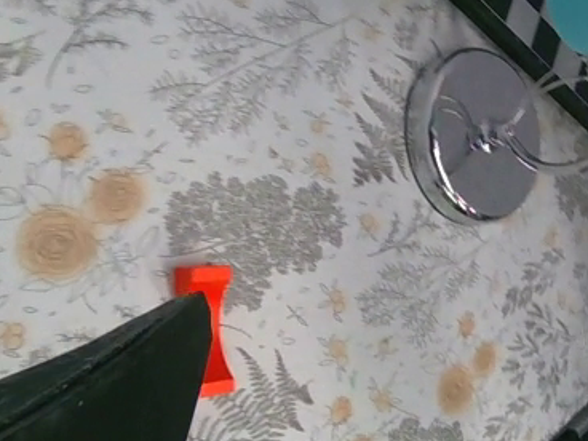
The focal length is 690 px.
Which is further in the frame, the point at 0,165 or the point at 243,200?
the point at 243,200

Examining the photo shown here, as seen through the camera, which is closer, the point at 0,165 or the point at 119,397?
the point at 119,397

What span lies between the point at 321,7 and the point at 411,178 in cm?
14.3

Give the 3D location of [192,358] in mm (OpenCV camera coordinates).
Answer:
(-20, 29, 147)

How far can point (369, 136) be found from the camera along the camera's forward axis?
508 mm

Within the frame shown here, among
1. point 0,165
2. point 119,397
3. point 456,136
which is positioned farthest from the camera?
point 456,136

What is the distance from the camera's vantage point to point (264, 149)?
46.1 cm

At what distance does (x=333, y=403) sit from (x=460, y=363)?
13.0 cm

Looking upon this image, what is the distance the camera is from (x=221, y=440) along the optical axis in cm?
43.8

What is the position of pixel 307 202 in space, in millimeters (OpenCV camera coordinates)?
(11, -12, 477)

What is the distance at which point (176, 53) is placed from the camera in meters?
0.430

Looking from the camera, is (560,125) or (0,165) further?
(560,125)

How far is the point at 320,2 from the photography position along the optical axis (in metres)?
0.488

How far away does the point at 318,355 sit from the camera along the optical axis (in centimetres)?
47.9

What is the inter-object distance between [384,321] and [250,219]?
0.134 m

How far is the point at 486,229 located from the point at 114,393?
505 mm

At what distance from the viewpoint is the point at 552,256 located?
625 millimetres

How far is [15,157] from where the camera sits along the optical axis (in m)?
0.382

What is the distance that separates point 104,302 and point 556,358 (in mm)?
426

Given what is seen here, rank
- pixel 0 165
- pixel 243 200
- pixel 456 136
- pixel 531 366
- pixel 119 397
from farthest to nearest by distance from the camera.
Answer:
1. pixel 531 366
2. pixel 456 136
3. pixel 243 200
4. pixel 0 165
5. pixel 119 397

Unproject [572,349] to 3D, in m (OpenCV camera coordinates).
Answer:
(0.273, 0.126, 0.637)

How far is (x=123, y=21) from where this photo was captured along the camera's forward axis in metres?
0.415

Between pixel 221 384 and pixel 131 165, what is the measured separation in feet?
0.448
